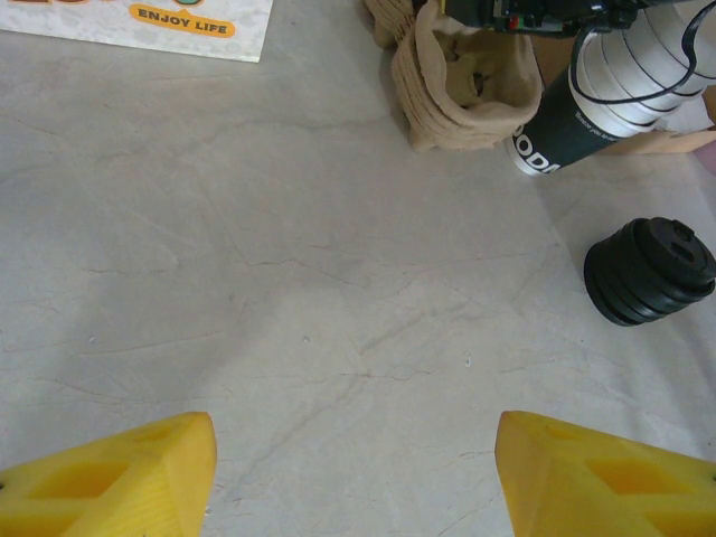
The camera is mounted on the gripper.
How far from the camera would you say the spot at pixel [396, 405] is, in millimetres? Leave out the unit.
330
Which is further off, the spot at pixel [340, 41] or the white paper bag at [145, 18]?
spot at pixel [340, 41]
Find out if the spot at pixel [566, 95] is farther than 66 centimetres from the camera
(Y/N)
N
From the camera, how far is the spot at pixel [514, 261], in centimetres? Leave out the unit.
40.5
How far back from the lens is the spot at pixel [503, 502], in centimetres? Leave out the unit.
33.8
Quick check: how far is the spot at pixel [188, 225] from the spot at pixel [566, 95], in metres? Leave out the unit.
0.318
